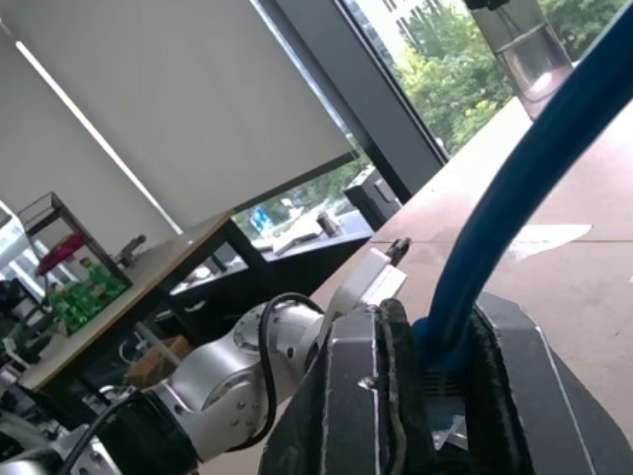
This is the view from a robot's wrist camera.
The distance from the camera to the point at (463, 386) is 8.3 cm.
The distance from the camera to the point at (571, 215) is 42.8 cm.
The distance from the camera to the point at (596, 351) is 29.4 cm.
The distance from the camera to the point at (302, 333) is 36.1 cm.
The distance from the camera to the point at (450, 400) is 8.5 cm.
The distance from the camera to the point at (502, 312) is 8.2 cm.
